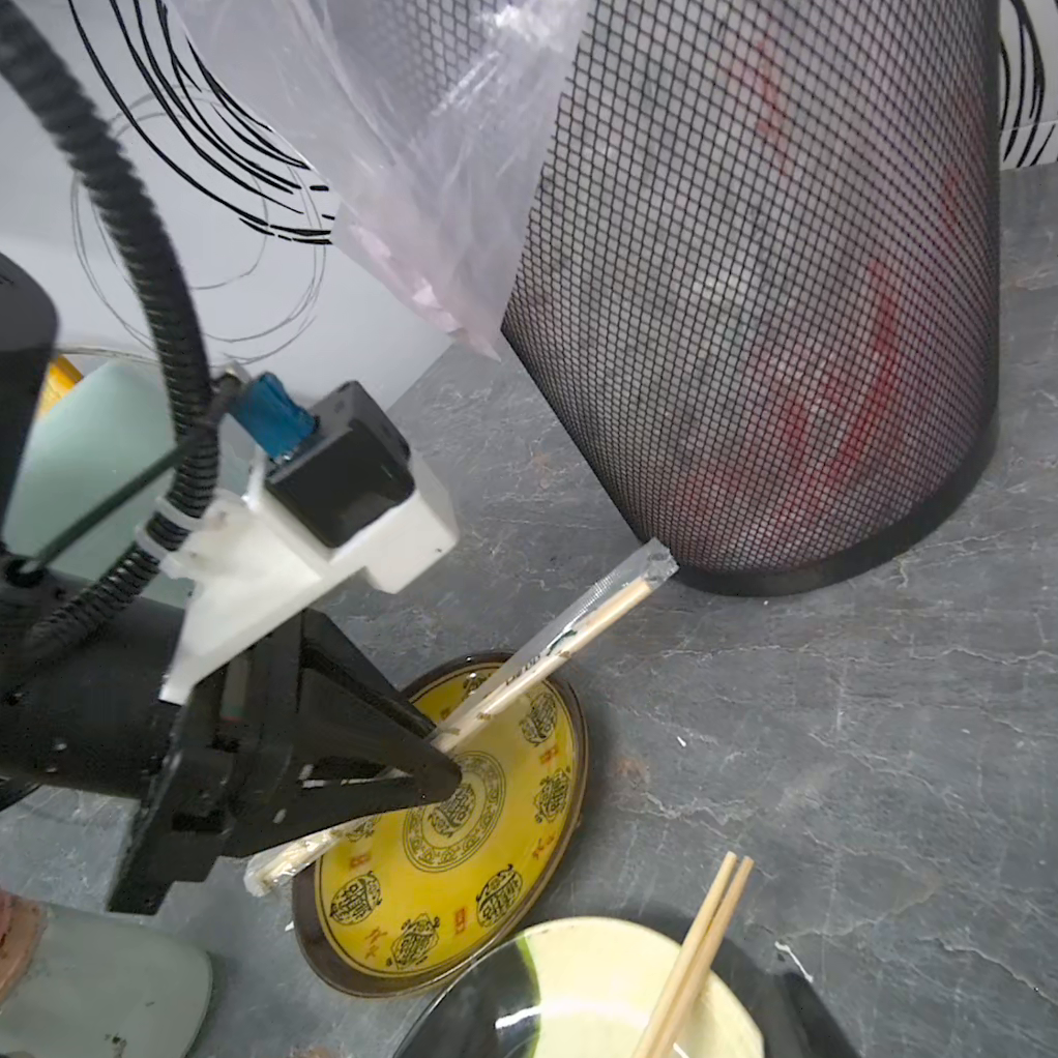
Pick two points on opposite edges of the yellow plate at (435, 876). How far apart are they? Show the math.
Real span ≈ 13.4 cm
Opposite edges: (314, 969), (586, 760)
Apparent span = √((586 − 314)² + (969 − 760)²) = 343 px
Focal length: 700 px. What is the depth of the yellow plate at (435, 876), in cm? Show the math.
Depth = focal length × real span / apparent span = 700 × 13.4 / 343 = 27.3 cm
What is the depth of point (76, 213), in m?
0.539
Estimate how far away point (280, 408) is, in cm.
16.7
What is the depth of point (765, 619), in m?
0.305
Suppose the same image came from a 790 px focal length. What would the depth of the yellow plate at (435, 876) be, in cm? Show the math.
Depth = focal length × real span / apparent span = 790 × 13.4 / 343 = 30.9 cm
